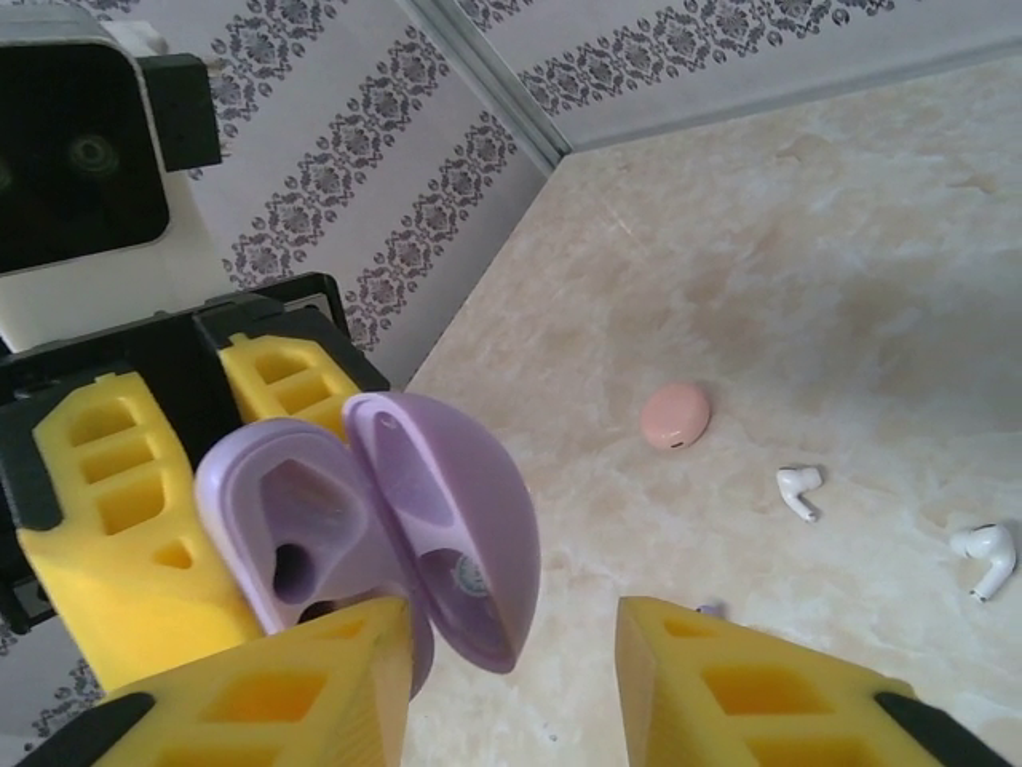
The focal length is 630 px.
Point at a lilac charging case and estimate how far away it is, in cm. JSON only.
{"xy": [417, 512], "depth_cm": 9.3}
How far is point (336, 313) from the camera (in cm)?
17.8
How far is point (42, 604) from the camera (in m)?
0.149
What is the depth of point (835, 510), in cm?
32.7
